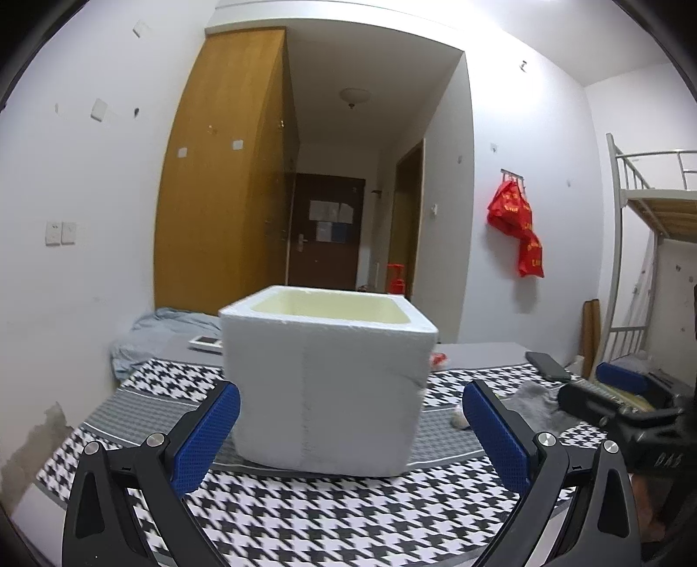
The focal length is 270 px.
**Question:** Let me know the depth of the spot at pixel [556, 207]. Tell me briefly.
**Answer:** 1433 mm, roughly.

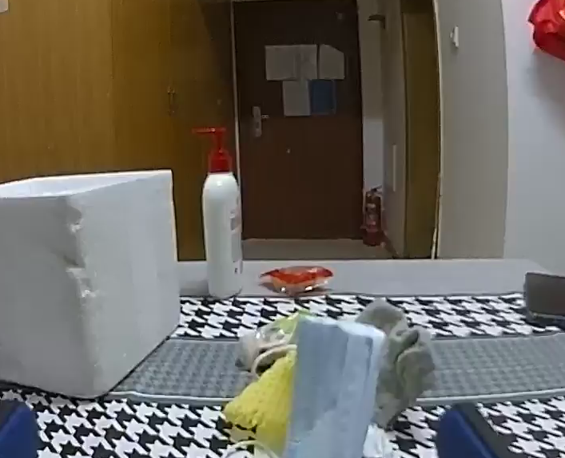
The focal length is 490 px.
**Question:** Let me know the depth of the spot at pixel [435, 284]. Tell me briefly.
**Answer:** 613 mm, roughly.

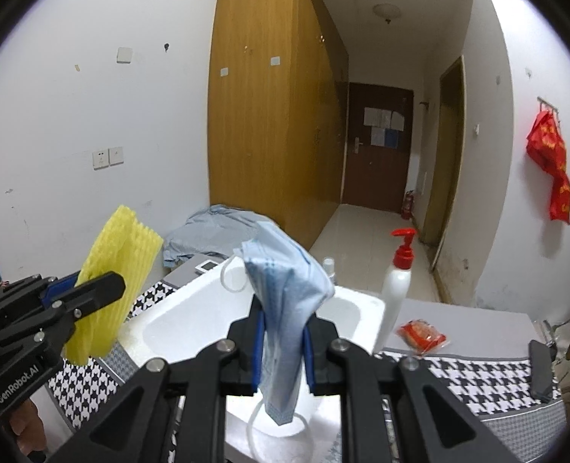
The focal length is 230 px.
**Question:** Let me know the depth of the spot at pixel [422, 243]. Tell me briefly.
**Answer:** 2500 mm, roughly.

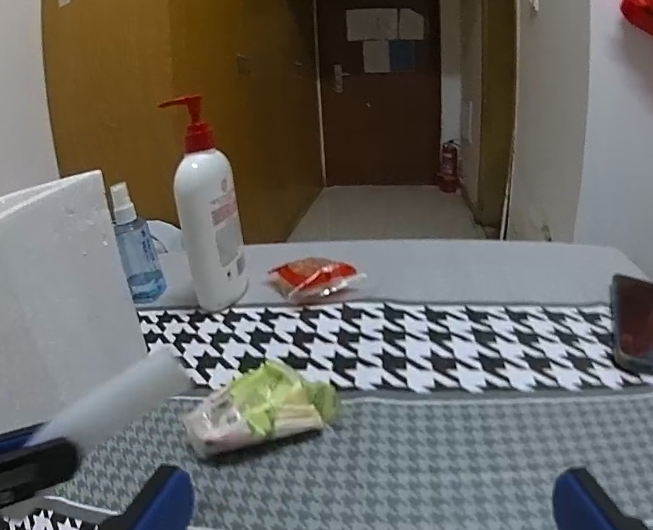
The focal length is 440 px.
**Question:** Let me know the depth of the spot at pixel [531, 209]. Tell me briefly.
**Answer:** 1652 mm, roughly.

